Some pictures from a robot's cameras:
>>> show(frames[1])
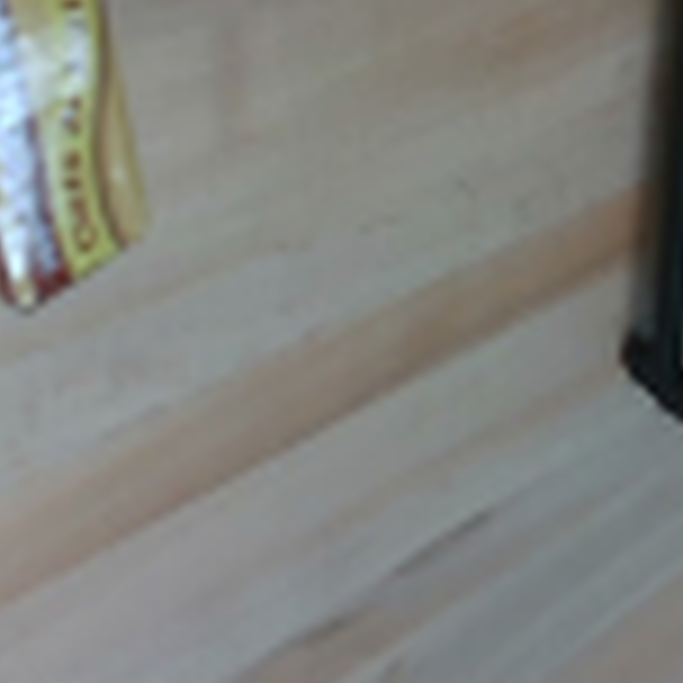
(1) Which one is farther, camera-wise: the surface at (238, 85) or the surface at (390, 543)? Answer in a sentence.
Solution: Depth comparison of the surface at (238, 85) and the surface at (390, 543): the farther is the surface at (390, 543).
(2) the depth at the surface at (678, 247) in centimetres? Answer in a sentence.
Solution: The distance from the camera to the surface at (678, 247) is 58.1 cm.
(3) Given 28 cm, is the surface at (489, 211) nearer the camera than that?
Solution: no
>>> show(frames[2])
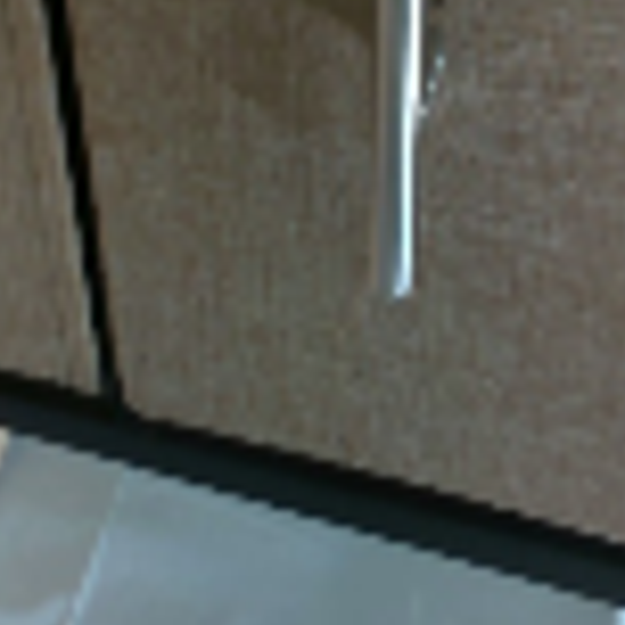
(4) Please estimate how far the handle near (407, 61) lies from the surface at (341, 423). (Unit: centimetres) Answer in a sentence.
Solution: From the handle near (407, 61) to the surface at (341, 423) it is 11.9 cm.
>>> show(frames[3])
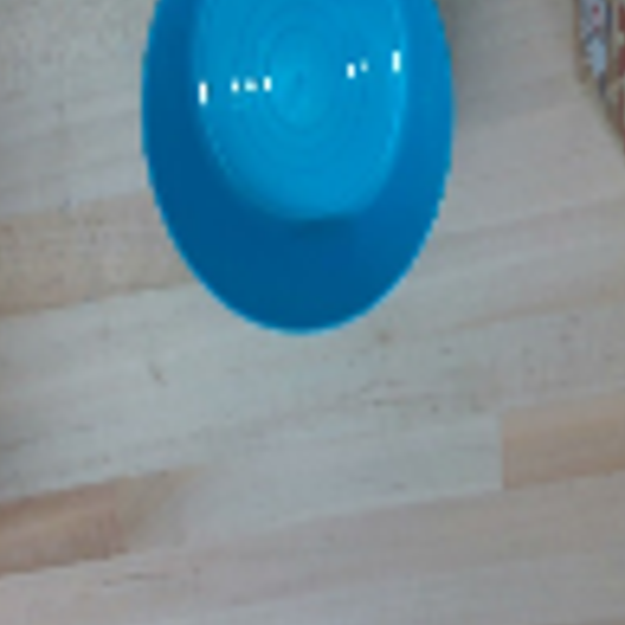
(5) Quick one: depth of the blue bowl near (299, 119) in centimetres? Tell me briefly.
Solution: The blue bowl near (299, 119) sits 37.6 cm from the camera.
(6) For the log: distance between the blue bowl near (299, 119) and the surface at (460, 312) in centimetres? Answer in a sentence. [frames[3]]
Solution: A string stretched from the blue bowl near (299, 119) to the surface at (460, 312) would measure 10.6 cm.
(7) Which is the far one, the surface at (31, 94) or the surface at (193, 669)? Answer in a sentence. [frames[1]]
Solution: Looking at the surface at (31, 94) and the surface at (193, 669), the one further back is the surface at (193, 669).
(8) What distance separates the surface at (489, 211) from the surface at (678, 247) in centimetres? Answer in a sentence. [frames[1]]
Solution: The distance separating the surface at (489, 211) and the surface at (678, 247) is roughly 11.4 cm.
